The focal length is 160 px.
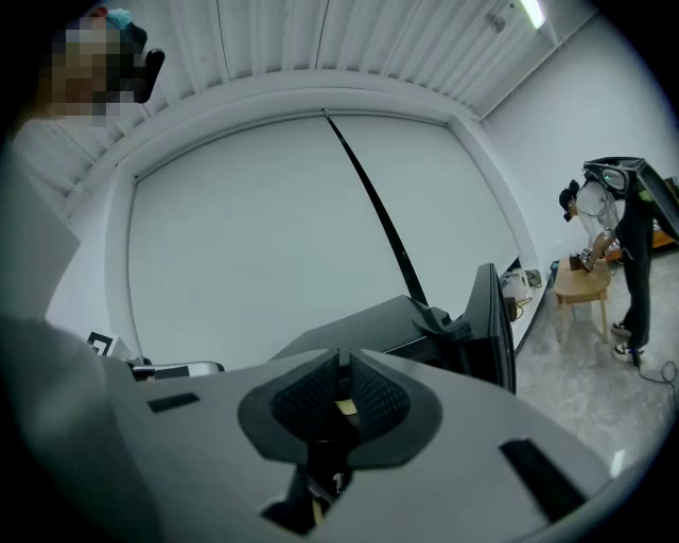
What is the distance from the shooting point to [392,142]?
119.4cm

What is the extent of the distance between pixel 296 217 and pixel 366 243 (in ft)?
1.492

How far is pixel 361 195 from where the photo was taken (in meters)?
1.033

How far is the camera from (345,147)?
108.0 centimetres

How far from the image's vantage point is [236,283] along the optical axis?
781 millimetres

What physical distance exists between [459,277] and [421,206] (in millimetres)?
622

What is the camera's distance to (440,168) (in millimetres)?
1281

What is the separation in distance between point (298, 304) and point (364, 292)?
38.1 centimetres

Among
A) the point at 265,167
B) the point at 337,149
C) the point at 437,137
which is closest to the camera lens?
the point at 265,167

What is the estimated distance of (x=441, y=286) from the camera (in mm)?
1014

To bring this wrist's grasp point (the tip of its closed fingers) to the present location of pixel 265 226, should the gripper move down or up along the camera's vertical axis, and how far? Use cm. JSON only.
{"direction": "up", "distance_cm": 31.8}

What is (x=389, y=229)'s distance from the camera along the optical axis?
3.376 ft

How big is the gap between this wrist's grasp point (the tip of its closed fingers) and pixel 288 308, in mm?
779

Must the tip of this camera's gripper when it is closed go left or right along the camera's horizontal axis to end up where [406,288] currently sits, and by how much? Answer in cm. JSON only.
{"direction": "right", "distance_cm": 43.2}

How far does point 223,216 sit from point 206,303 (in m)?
0.523

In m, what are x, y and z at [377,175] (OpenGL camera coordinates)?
(0.267, 0.715, -1.070)

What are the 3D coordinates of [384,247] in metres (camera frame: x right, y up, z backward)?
(0.280, 0.156, -1.005)

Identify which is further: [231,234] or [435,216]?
[435,216]

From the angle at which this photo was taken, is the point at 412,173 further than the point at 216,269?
Yes

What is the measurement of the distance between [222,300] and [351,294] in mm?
727

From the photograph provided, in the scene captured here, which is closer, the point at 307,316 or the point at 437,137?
the point at 307,316

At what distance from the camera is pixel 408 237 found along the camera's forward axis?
1.024 m

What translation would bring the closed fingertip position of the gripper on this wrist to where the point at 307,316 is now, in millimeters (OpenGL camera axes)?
(-176, -189, -731)

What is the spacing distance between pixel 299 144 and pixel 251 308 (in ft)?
3.913

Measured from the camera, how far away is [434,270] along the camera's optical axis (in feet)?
3.350

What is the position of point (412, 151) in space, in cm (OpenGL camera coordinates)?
(67.1, 114.2, -123.1)

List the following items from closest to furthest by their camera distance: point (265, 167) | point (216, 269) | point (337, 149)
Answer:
point (216, 269)
point (265, 167)
point (337, 149)
